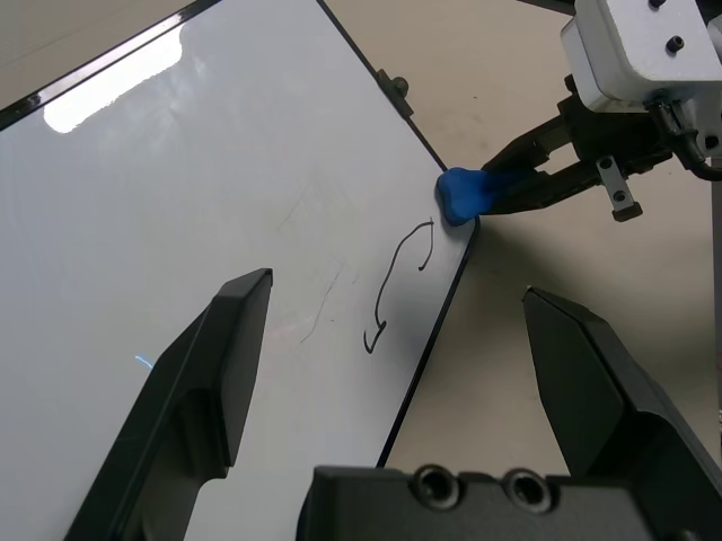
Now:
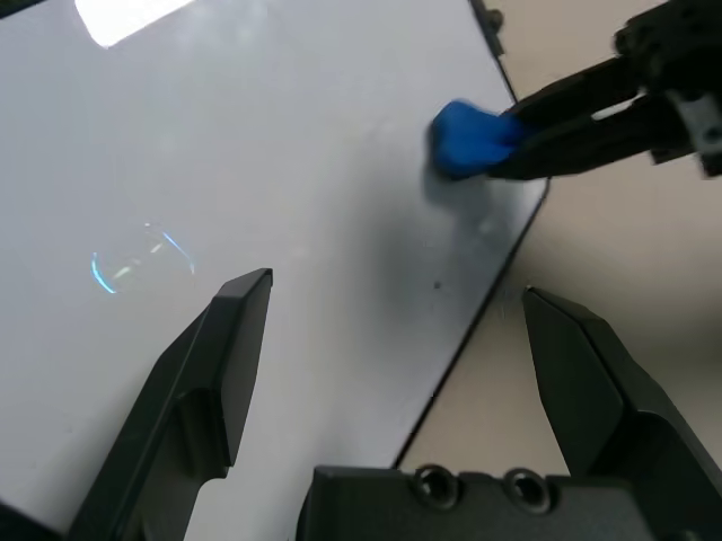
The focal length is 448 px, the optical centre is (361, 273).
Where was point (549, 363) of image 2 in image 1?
on the gripper
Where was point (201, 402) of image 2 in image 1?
on the gripper
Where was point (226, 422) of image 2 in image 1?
on the gripper
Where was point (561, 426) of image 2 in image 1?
on the gripper
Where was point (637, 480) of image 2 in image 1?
on the gripper
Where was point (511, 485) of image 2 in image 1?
on the gripper
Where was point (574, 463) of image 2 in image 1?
on the gripper
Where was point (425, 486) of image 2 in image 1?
on the gripper
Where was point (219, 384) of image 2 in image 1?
on the gripper
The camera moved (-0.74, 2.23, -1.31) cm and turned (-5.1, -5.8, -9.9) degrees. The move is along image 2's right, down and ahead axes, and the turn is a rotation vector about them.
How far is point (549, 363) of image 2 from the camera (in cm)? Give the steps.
Match in image 1: it moves with the camera, so can't triangulate
Estimated depth ≈ 10.9 cm
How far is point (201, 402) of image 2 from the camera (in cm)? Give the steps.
Match in image 1: it moves with the camera, so can't triangulate
Estimated depth ≈ 7.8 cm
